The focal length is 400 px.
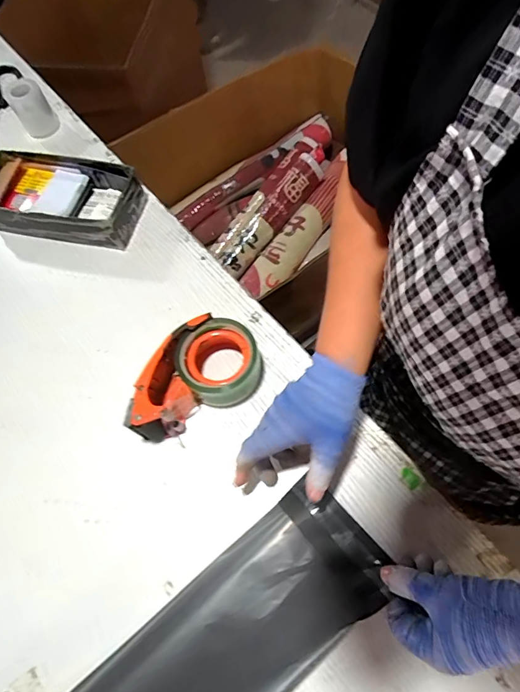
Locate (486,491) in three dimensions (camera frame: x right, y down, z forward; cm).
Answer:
(26.7, 17.1, 45.1)

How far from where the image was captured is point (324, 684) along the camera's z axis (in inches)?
13.84

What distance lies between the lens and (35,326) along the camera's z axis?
21.65 inches

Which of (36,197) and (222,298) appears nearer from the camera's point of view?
(222,298)

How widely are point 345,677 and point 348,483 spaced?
0.175m

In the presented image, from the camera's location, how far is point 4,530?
448mm

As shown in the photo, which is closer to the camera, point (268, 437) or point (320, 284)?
point (268, 437)

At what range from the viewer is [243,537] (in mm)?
398

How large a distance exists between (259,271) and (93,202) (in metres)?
0.512

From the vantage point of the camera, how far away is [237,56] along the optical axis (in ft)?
6.802

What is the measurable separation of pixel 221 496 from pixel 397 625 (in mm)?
208

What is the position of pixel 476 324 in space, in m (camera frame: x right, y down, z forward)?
(0.124, -0.012, 0.224)

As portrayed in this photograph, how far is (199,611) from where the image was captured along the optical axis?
0.351 metres

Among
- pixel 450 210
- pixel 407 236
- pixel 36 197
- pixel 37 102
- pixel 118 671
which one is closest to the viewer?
pixel 450 210

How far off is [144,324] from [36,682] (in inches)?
15.26

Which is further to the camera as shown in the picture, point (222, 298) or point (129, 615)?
point (222, 298)

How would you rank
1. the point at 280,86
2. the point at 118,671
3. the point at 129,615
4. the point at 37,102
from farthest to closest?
the point at 280,86 → the point at 37,102 → the point at 129,615 → the point at 118,671

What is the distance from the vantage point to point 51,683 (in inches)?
14.75

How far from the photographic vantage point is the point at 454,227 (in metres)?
0.212

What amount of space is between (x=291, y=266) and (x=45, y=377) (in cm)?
69.2

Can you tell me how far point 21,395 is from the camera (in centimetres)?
51.5

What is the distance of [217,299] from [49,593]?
381mm

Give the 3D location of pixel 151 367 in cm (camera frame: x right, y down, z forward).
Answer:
(-11.7, 2.4, 44.7)
